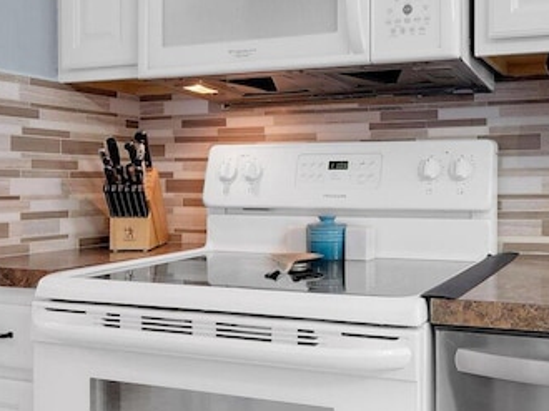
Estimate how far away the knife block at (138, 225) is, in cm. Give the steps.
Edge pixels: (144, 169), (144, 255)
Real span ≈ 23.3 cm
Span in the image = 255 - 169 = 86 px
Focal length ≈ 760 px
Depth = focal length * real span / span in the image = 760 * 23.3 / 86 = 205.9 cm
